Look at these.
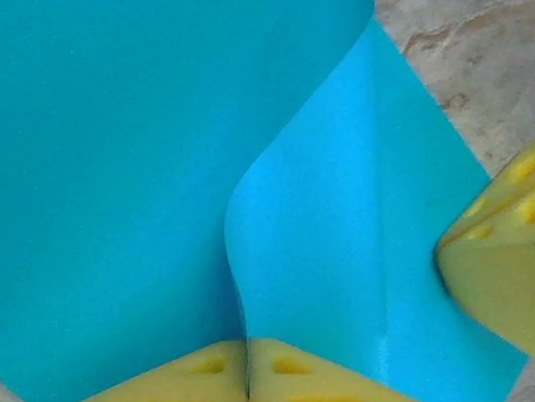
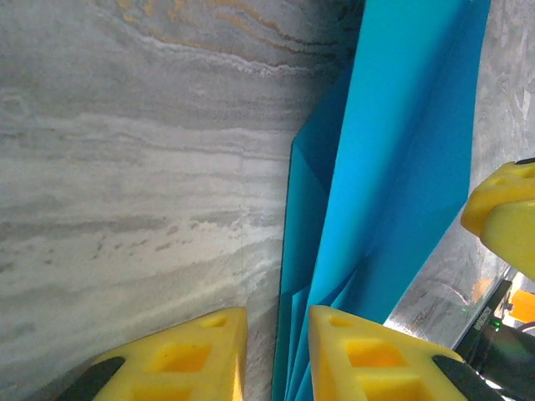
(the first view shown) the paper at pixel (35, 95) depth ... 9 centimetres
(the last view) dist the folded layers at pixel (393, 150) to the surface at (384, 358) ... 6 centimetres
